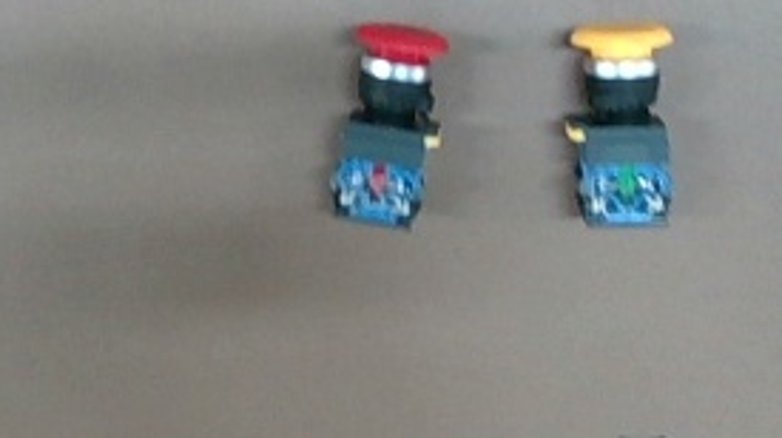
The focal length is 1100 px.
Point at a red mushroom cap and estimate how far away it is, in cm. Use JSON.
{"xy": [405, 44], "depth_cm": 42.9}
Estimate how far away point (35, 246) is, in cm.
48.1
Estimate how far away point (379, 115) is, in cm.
43.9
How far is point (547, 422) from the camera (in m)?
0.467
